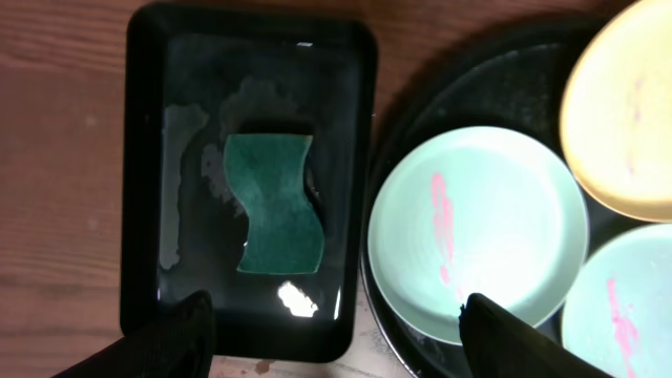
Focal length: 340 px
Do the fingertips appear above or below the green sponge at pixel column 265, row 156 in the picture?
below
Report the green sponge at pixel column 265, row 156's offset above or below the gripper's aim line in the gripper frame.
down 2.2 cm
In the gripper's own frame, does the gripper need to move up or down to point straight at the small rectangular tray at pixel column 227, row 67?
up
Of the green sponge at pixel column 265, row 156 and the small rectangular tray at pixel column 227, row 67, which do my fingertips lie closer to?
the green sponge
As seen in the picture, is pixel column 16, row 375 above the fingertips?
no
